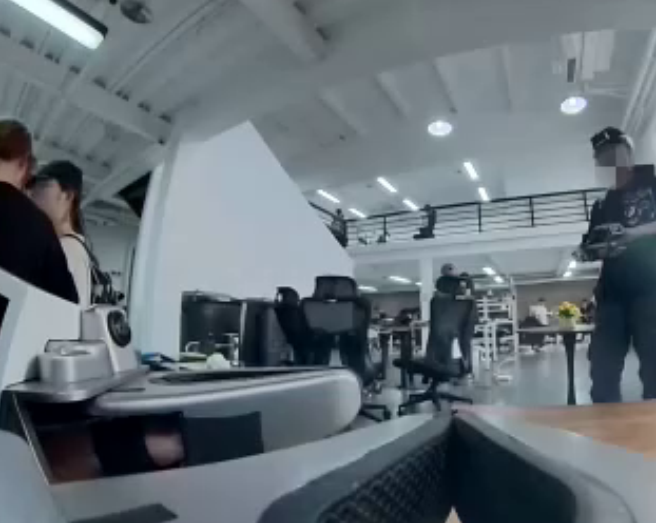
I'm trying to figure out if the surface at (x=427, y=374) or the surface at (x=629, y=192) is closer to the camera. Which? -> the surface at (x=629, y=192)
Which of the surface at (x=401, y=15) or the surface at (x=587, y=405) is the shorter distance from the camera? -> the surface at (x=587, y=405)
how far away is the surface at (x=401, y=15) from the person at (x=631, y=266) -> approximately 5.9 ft
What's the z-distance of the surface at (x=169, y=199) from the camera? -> approximately 8.7 ft
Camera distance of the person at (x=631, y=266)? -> approximately 3.1 ft
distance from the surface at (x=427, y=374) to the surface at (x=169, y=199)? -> approximately 8.0 ft
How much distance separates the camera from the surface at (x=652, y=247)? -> approximately 2.9 ft
